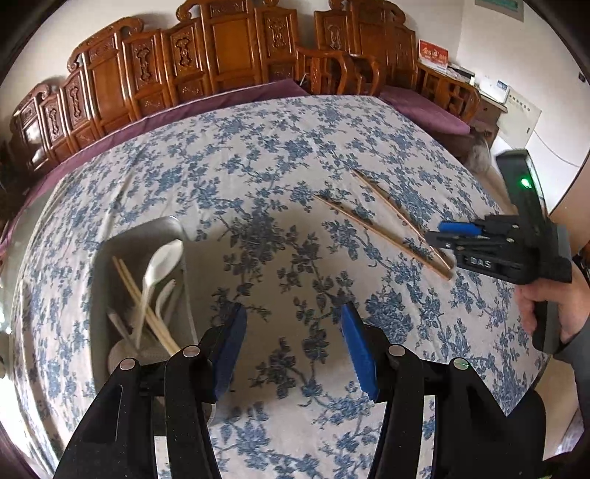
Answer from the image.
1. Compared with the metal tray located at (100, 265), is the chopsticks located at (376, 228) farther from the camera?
Yes
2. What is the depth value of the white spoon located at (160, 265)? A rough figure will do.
19 cm
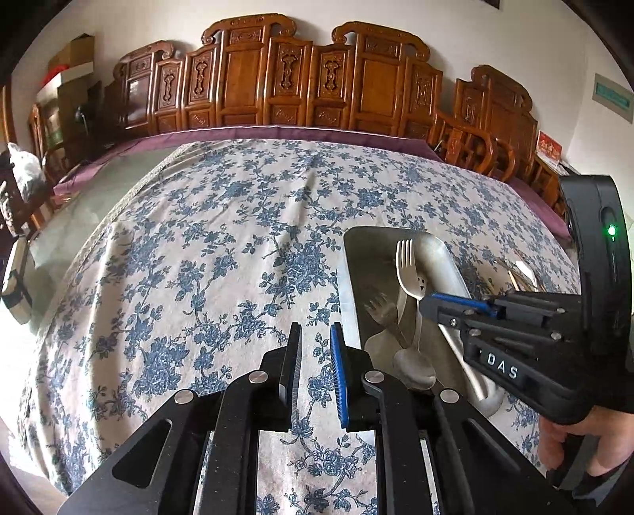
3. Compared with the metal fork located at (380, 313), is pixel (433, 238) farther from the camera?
Yes
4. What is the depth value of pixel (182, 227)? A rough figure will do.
32 cm
